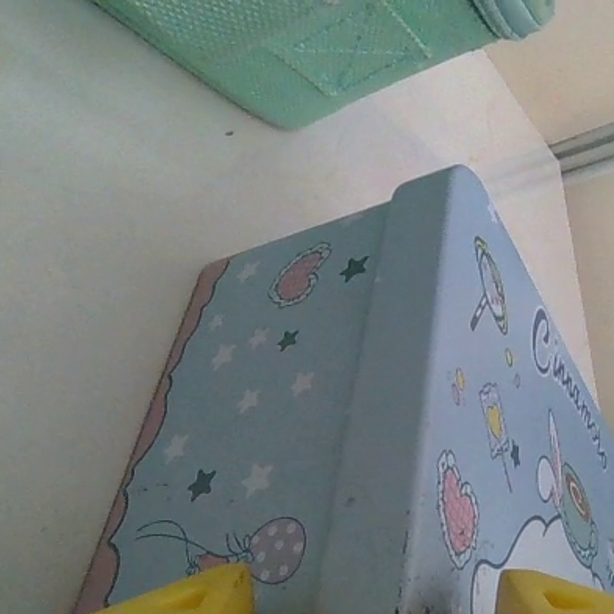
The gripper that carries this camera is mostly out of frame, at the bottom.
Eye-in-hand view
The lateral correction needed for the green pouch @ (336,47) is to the left.
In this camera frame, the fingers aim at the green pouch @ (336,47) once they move up.
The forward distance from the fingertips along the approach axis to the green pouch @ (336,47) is 119 mm.
